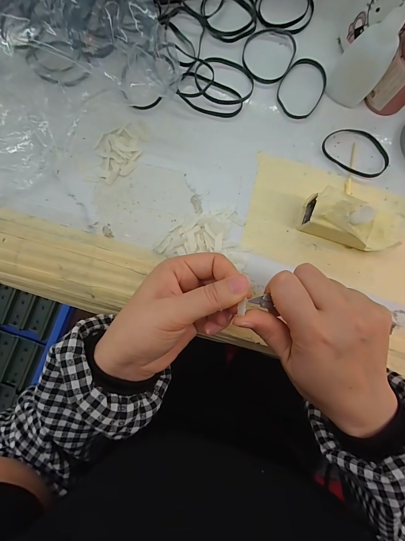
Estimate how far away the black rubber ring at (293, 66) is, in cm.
28.0
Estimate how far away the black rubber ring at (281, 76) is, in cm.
28.2
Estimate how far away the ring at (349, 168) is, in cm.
27.5
